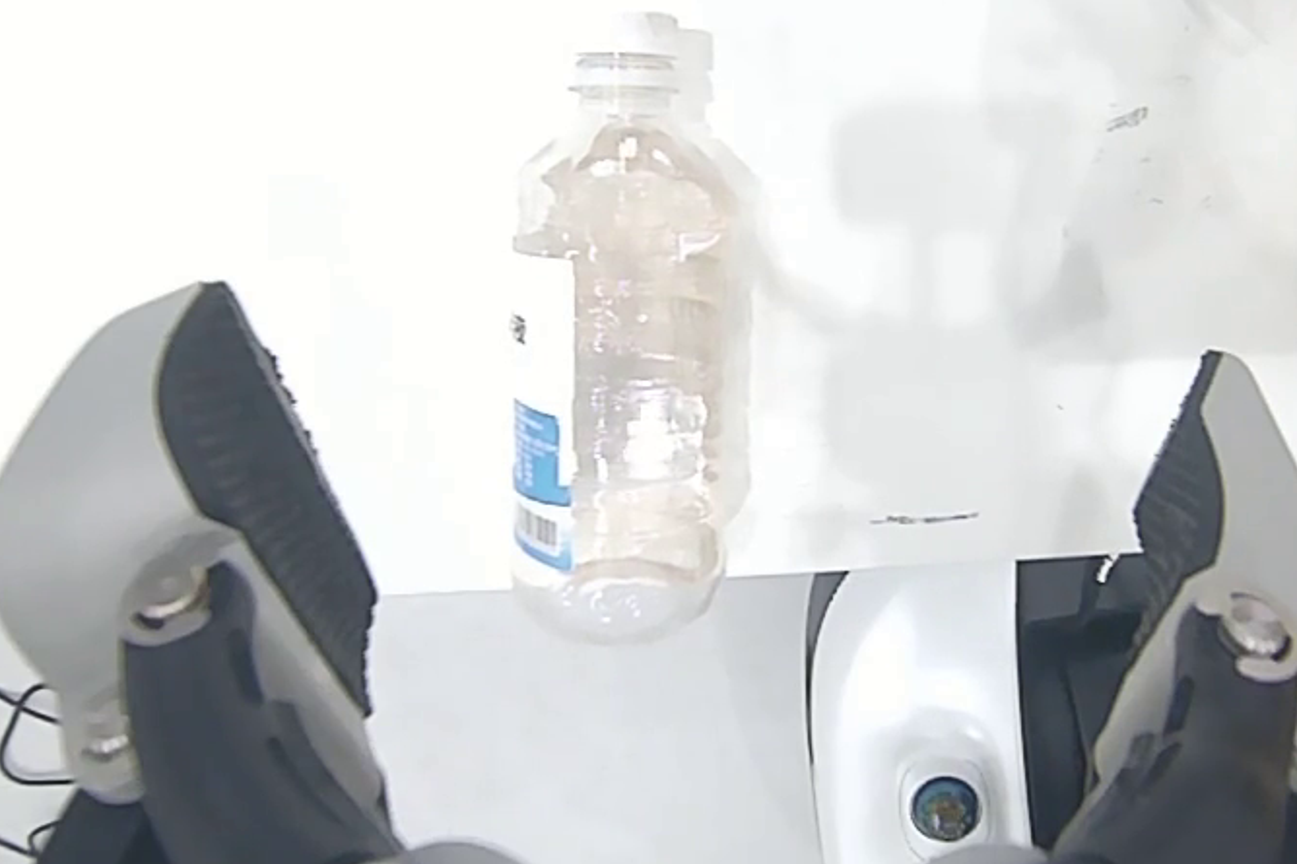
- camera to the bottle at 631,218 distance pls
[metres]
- Maybe 0.296 metres.
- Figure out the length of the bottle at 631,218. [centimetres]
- I'd put the bottle at 631,218 at 18.9 centimetres.
